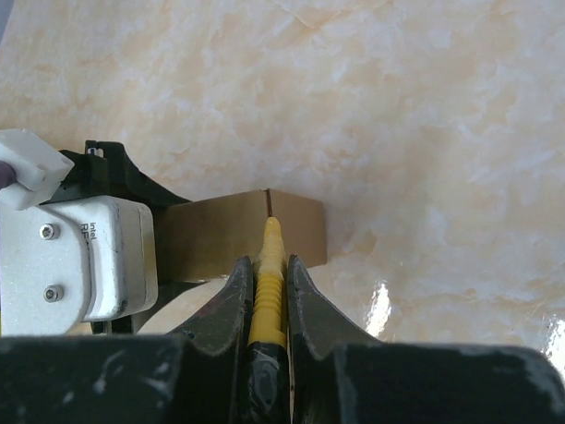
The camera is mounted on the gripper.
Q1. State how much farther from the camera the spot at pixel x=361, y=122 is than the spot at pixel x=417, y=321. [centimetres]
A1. About 4.3 cm.

